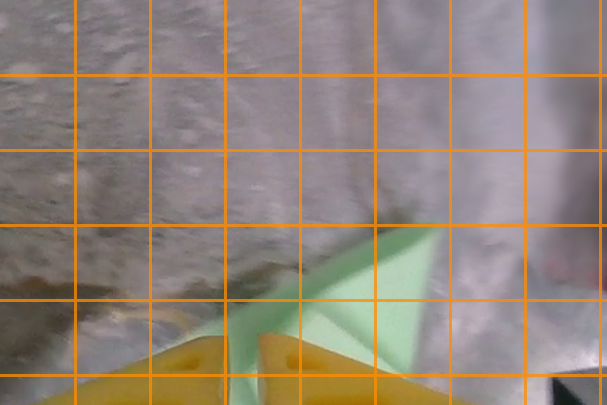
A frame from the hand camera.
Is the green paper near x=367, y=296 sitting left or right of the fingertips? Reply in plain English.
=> The lateral correction needed for the green paper near x=367, y=296 is to the right.
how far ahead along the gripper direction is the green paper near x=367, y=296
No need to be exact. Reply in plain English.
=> The forward distance from the fingertips along the approach axis to the green paper near x=367, y=296 is 4 cm.
